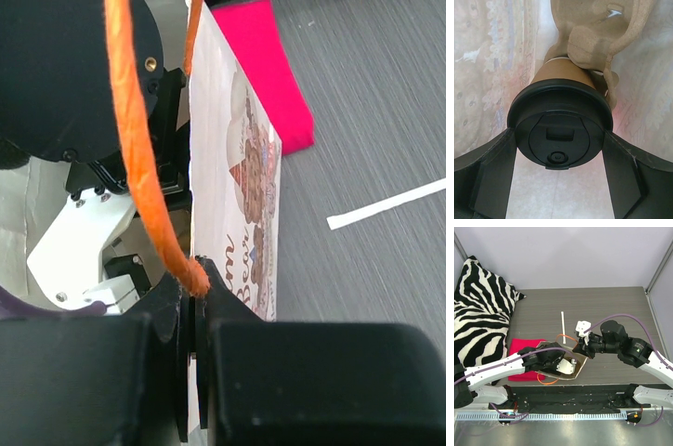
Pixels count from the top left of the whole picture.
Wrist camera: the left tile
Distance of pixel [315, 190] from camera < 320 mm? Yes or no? no
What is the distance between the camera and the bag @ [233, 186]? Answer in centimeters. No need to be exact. Roughly 20 cm from the viewpoint.
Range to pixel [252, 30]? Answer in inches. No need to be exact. 19 in.
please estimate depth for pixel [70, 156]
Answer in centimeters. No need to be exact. It's roughly 11 cm from the lens.
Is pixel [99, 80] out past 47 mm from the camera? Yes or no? yes
